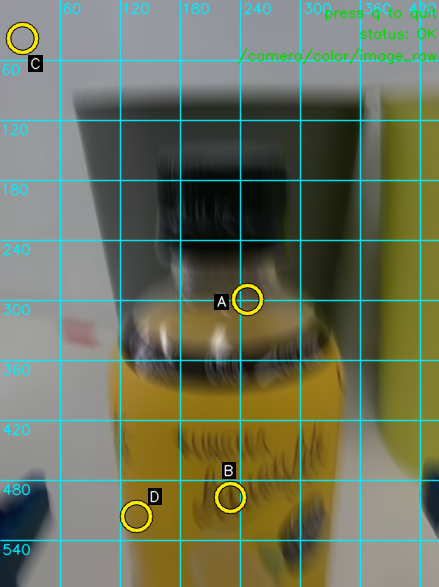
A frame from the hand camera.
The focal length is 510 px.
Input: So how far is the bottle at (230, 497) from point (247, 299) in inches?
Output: 1.8 inches
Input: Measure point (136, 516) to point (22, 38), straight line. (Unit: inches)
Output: 21.0 inches
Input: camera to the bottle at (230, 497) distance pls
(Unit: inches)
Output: 4.4 inches
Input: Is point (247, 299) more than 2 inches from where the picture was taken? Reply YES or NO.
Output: YES
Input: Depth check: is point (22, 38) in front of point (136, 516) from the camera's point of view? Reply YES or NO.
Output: NO
